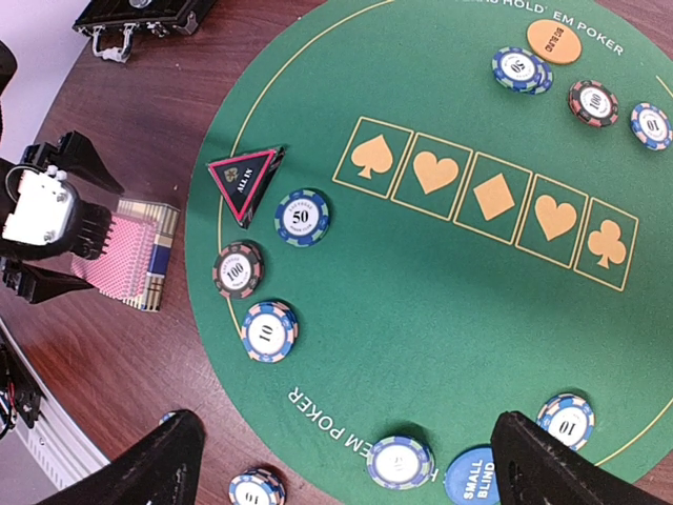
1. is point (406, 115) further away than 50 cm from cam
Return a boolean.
false
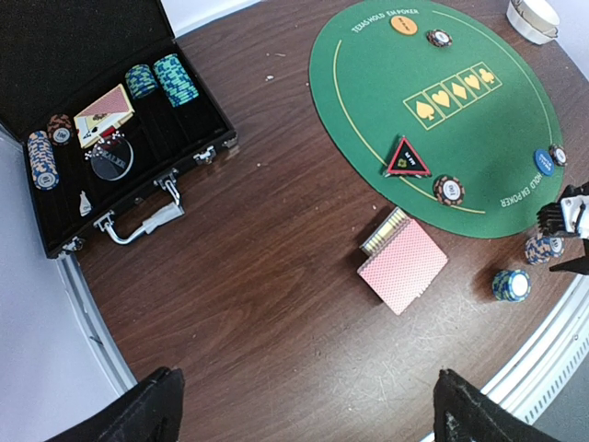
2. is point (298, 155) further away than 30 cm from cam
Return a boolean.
true
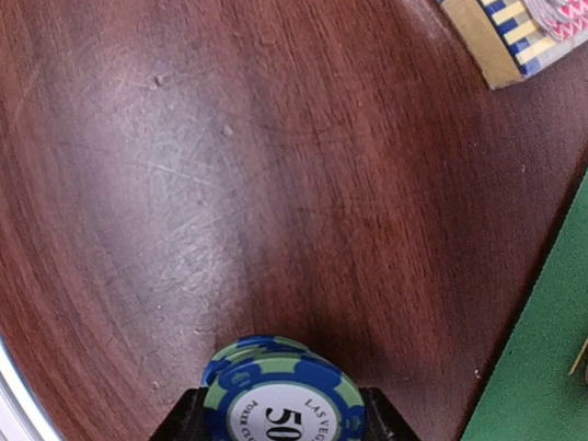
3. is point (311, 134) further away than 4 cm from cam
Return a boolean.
true
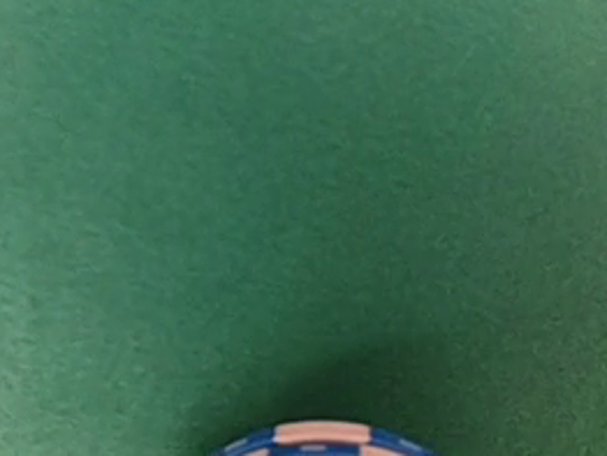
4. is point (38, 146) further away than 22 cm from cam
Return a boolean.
false
